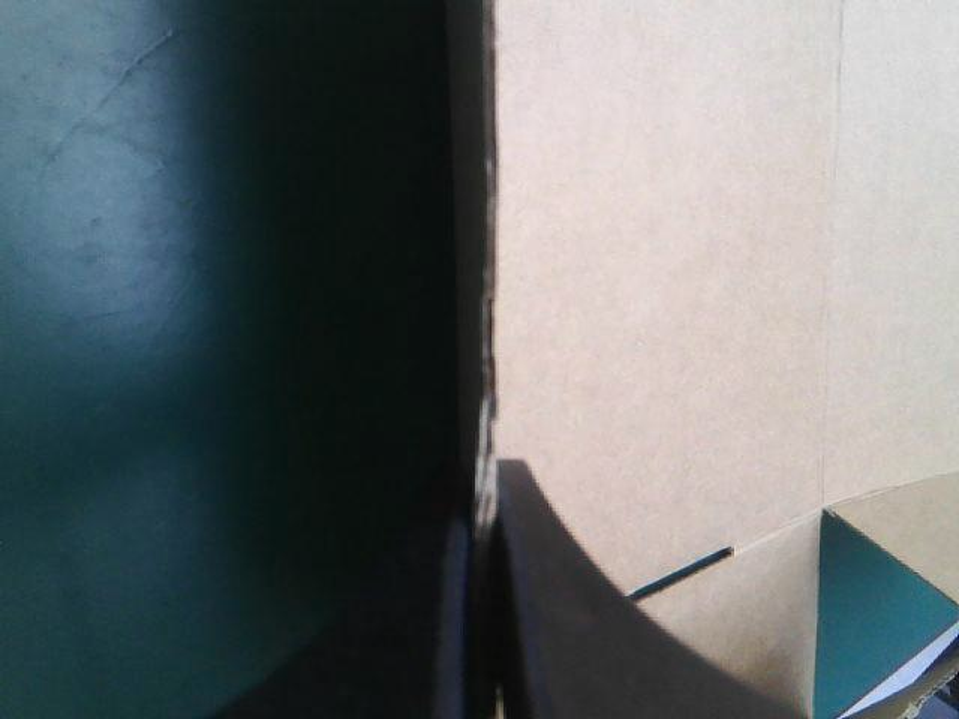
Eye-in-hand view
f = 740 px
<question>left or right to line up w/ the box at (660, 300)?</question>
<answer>Right</answer>
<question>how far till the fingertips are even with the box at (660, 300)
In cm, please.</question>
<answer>13.2 cm</answer>
